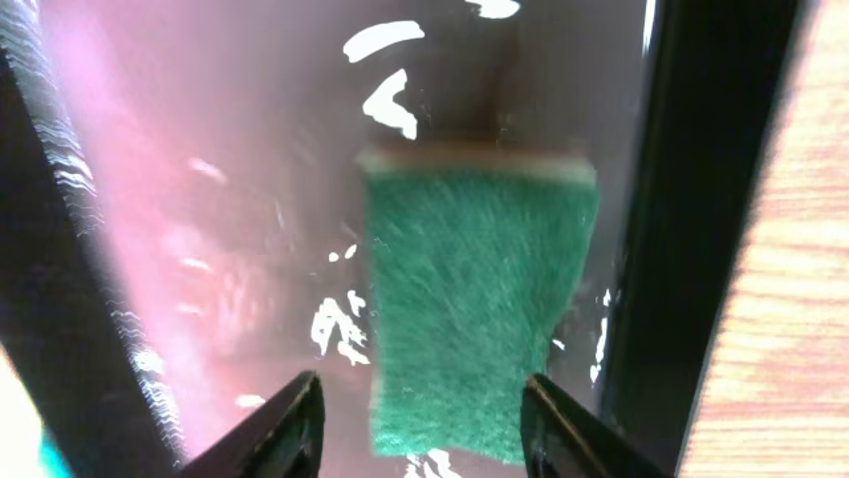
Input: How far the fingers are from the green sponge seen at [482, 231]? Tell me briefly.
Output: The distance separating the green sponge seen at [482, 231] from the fingertips is 0.048 m.
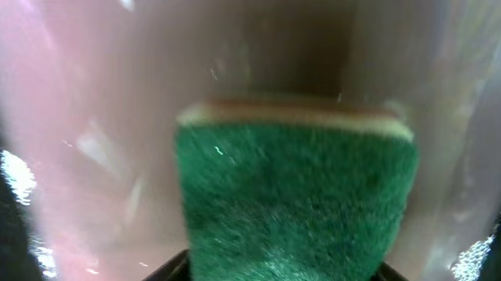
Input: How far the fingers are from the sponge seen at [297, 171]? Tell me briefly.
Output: The distance separating the sponge seen at [297, 171] from the fingertips is 0.043 m.
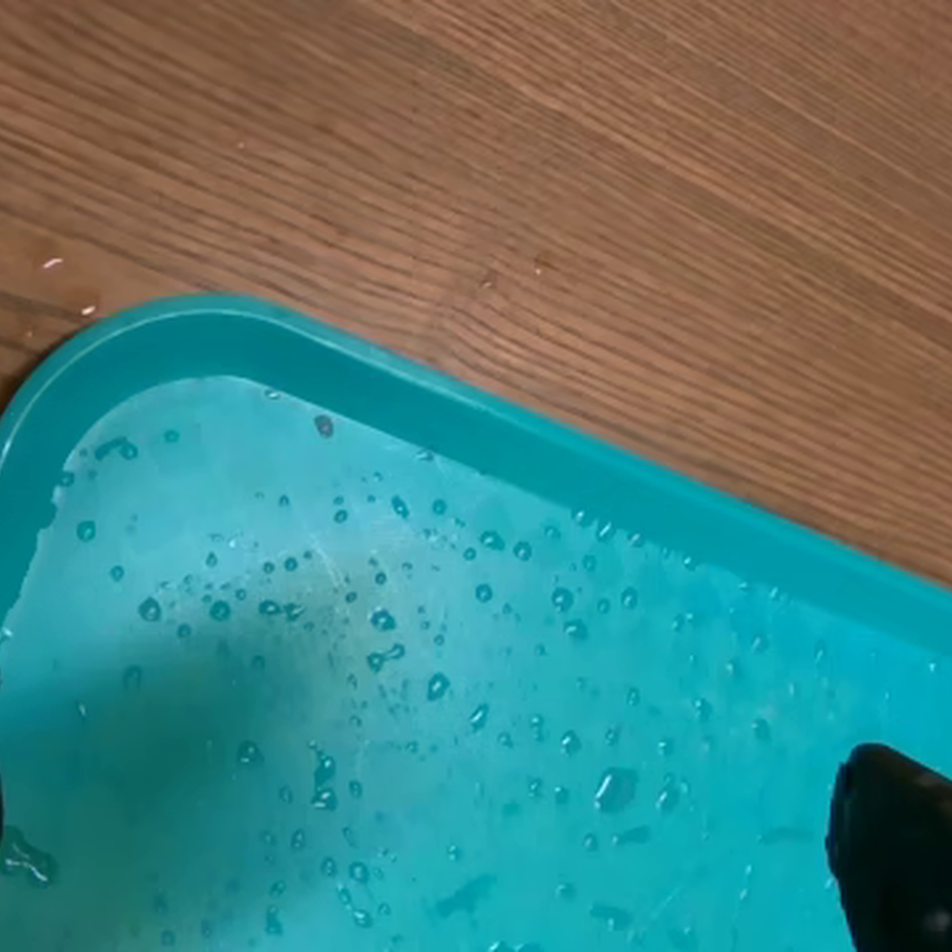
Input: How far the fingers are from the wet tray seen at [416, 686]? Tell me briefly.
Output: The distance separating the wet tray seen at [416, 686] from the fingertips is 0.117 m.
